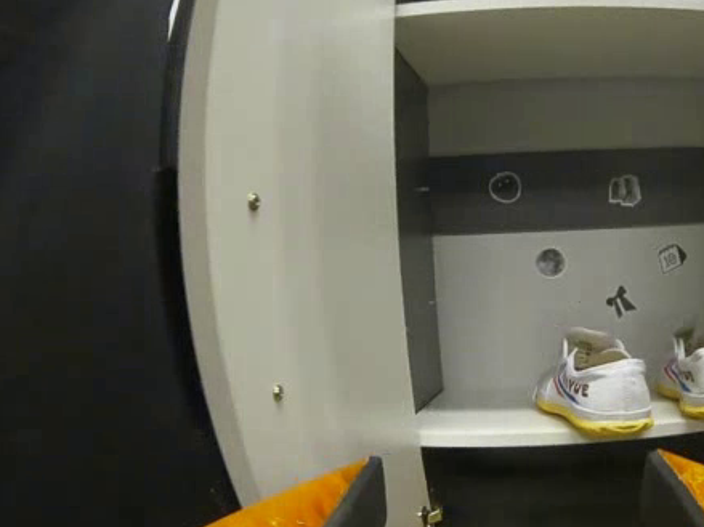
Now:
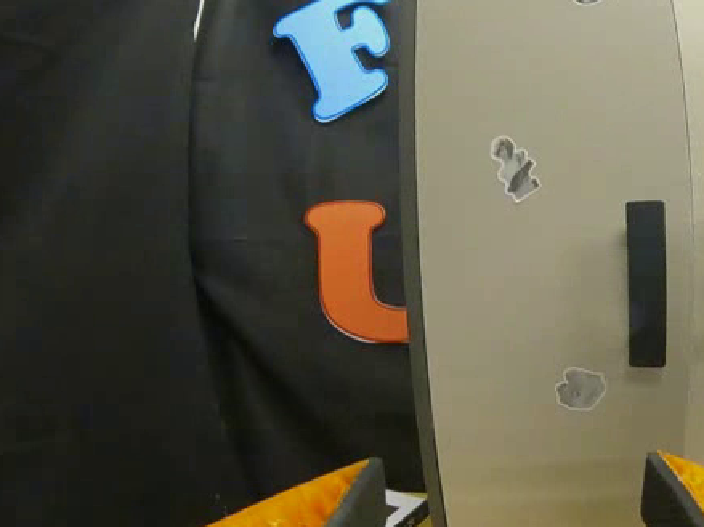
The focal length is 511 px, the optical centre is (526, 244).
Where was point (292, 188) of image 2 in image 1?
hidden
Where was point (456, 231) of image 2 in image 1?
moved
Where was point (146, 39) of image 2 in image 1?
[121, 25]
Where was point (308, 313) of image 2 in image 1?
hidden
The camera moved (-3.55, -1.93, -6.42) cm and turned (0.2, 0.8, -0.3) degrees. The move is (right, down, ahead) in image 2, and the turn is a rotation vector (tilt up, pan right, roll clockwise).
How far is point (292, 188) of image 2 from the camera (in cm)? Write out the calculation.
Match in image 1: hidden, so can't triangulate
Depth by eye ≈ 91.1 cm
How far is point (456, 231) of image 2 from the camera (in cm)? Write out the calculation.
Match in image 1: it moved, so can't triangulate
Depth by eye ≈ 42.3 cm
